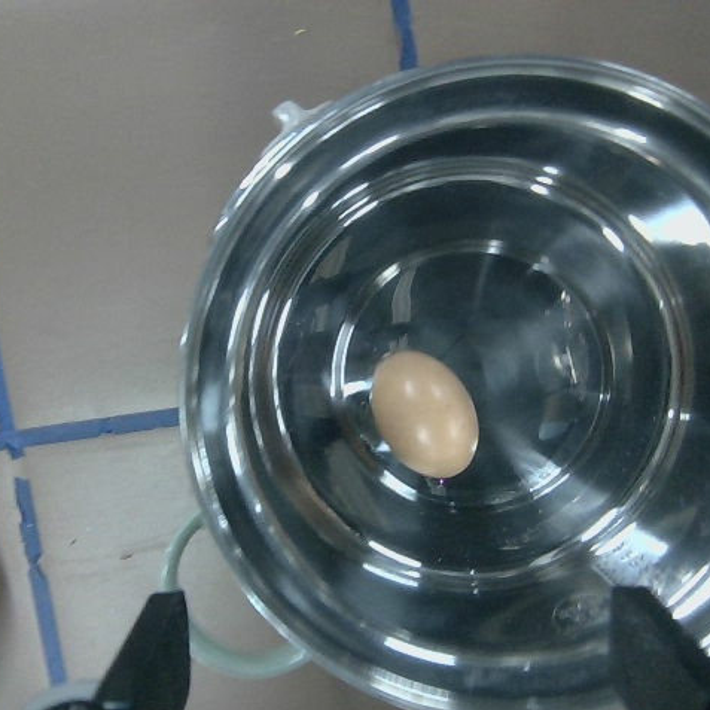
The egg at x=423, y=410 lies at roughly 31.4 cm from the camera.
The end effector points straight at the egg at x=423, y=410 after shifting 2.4 cm right and 1.7 cm up.
